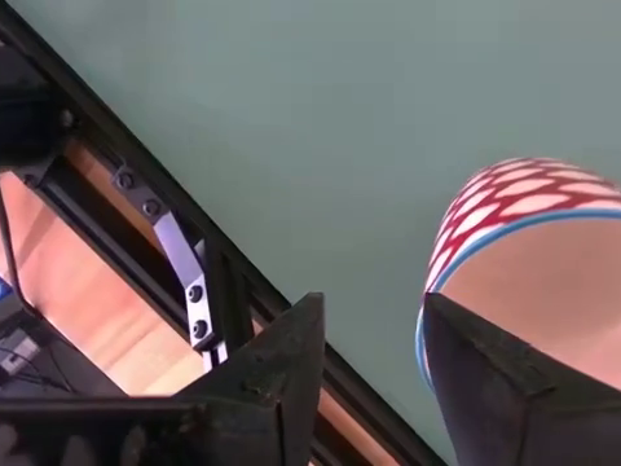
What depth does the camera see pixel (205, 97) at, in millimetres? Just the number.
229
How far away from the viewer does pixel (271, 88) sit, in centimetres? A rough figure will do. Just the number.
22
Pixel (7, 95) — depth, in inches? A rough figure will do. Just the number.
8
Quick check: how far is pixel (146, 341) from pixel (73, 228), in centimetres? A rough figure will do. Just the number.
8
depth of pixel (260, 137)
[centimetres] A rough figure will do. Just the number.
23
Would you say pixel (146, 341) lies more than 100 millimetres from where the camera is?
yes
